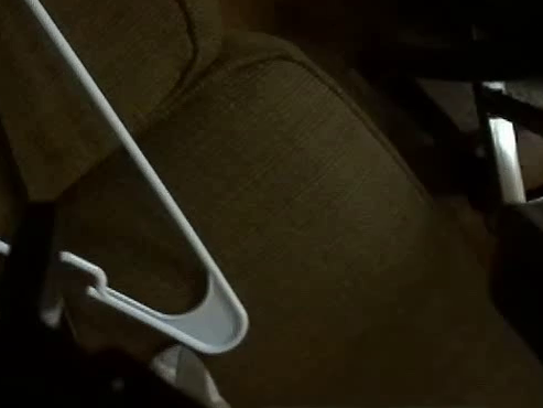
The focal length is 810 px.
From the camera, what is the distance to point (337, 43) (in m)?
0.98

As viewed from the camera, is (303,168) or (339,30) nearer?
(303,168)

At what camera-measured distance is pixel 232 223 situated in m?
0.52

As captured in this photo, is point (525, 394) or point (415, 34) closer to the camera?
point (525, 394)

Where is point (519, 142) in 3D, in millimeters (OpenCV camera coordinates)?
(278, -72, 993)

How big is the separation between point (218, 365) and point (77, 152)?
16.8 centimetres

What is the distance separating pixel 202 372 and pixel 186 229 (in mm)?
99

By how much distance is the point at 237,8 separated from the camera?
3.041ft

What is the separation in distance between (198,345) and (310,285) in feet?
0.27

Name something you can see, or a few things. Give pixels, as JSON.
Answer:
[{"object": "white clothes hanger", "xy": [98, 96]}]

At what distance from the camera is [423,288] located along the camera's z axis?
571 mm

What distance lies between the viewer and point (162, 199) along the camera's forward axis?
48.6cm

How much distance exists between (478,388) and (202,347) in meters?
0.20

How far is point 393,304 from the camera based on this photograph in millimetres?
562

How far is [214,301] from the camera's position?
524mm

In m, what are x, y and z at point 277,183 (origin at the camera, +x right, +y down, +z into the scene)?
(0.002, -0.013, 0.521)

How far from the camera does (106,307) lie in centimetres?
51.4

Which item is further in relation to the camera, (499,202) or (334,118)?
(499,202)
